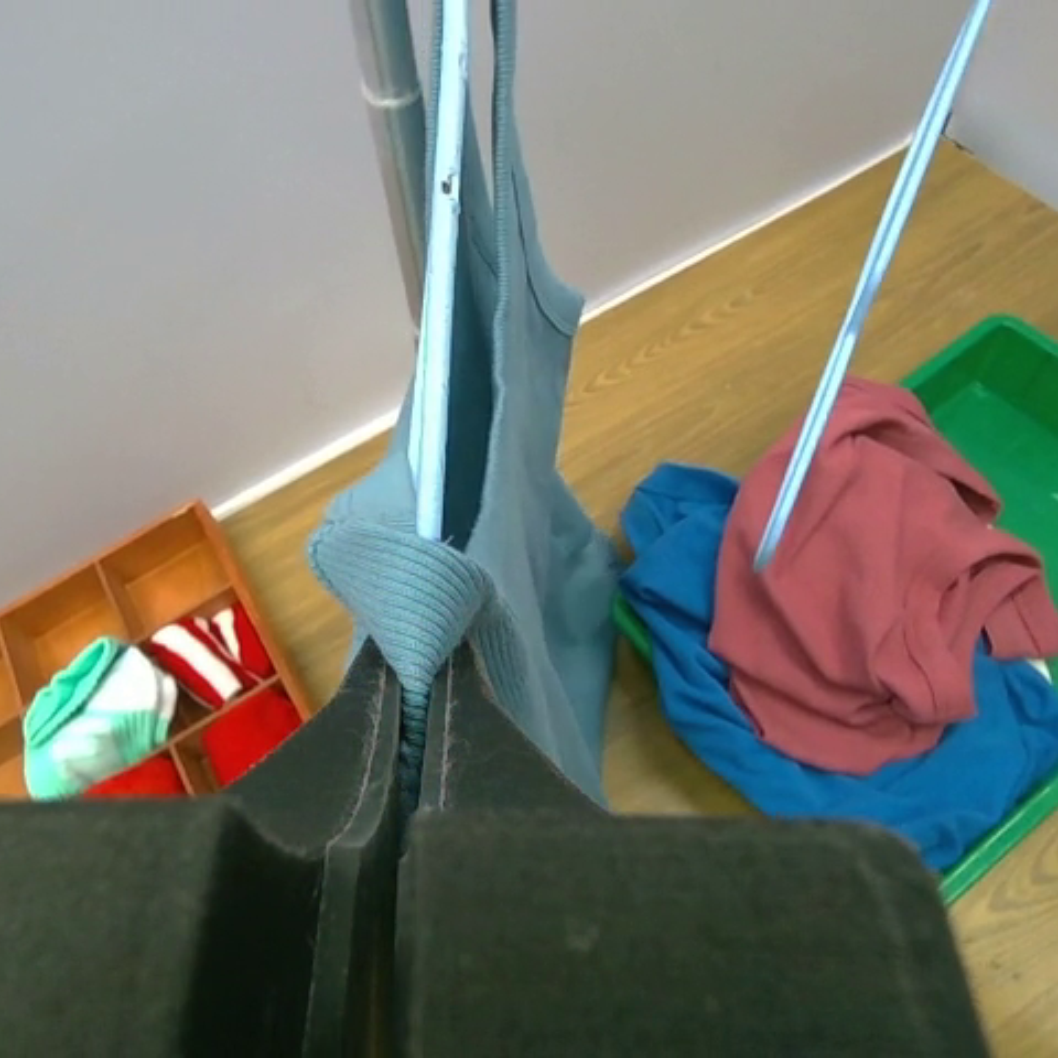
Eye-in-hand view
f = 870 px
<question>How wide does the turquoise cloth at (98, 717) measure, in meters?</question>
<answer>About 0.10 meters.</answer>
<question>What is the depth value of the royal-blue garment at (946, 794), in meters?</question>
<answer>Estimated at 0.47 meters.</answer>
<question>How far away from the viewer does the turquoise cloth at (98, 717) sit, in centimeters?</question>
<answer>I'd say 55 centimeters.</answer>
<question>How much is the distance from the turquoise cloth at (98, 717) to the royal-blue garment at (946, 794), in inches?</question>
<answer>Best guess: 20 inches.</answer>
